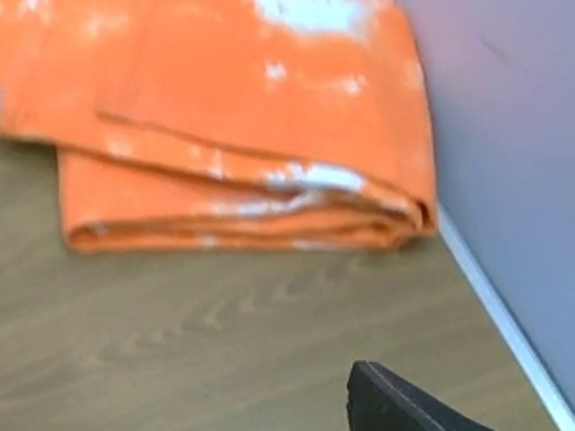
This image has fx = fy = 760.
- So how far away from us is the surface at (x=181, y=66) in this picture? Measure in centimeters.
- The surface at (x=181, y=66) sits about 49.5 centimeters away.
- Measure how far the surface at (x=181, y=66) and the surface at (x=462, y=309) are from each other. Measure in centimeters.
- The distance is about 23.3 centimeters.
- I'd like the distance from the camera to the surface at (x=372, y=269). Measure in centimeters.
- I'd estimate 47.1 centimeters.
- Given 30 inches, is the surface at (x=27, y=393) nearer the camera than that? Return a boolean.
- true
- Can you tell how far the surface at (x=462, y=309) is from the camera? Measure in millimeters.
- The camera is 465 millimeters from the surface at (x=462, y=309).
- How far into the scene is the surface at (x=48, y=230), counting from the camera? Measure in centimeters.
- Approximately 45.4 centimeters.
